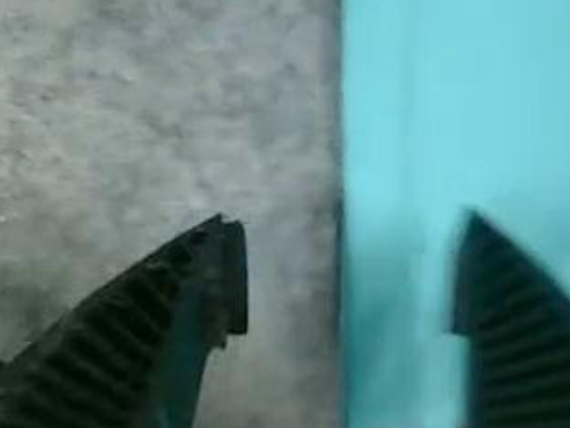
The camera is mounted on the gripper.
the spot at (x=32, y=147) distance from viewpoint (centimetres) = 14.3
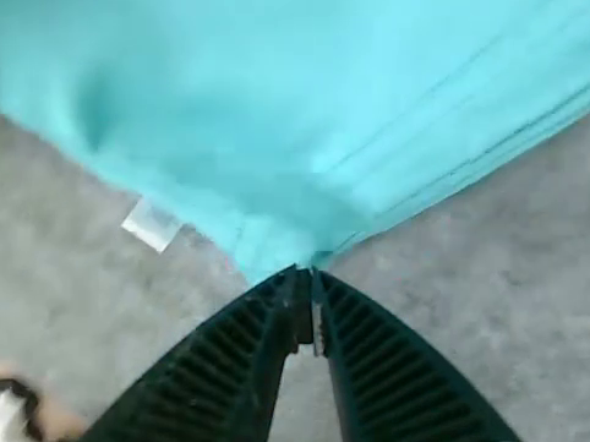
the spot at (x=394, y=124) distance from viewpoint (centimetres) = 15.6
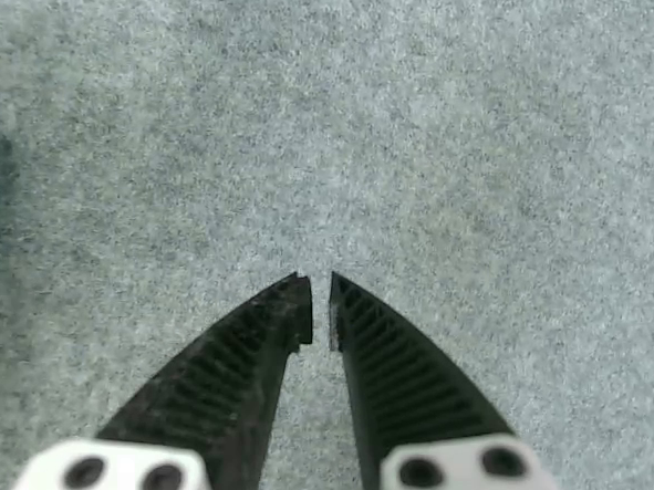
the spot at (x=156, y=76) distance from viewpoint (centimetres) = 22.5
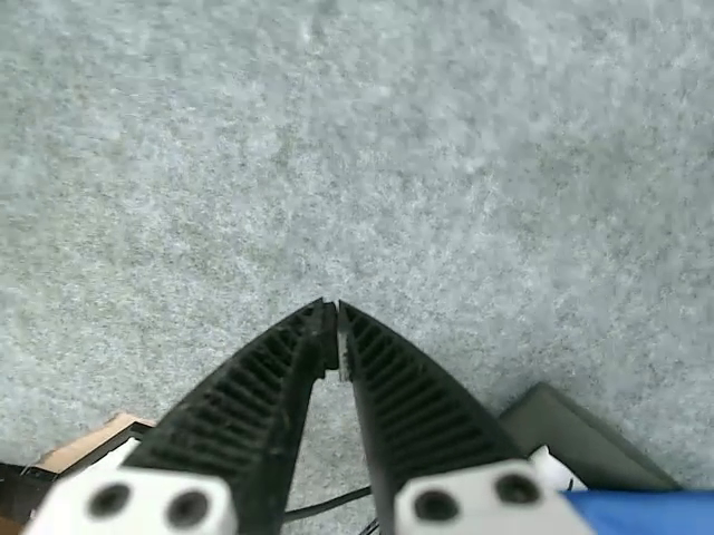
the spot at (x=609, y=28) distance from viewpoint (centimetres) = 18.8
